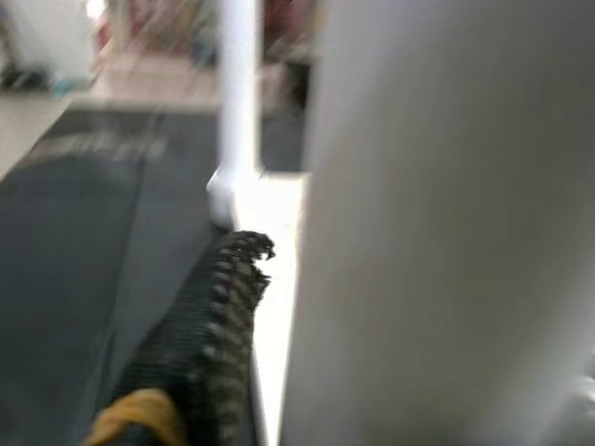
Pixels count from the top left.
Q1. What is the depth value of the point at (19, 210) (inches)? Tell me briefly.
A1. The camera is 14 inches from the point at (19, 210).

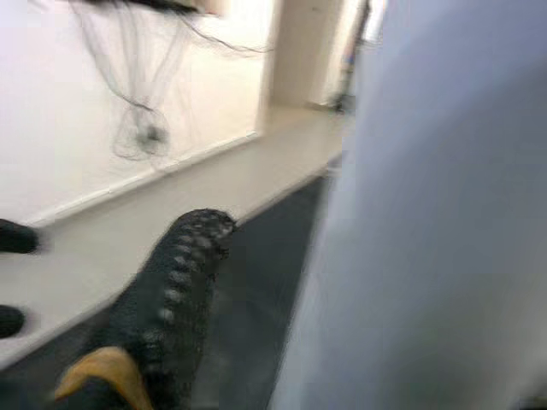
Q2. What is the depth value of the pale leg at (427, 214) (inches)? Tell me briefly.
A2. The camera is 2 inches from the pale leg at (427, 214).

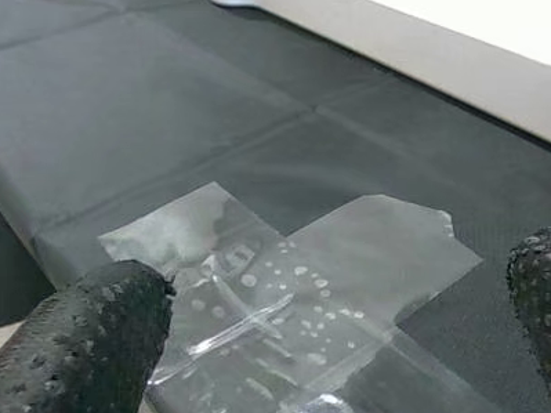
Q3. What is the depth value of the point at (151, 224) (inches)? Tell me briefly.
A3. The camera is 8 inches from the point at (151, 224).

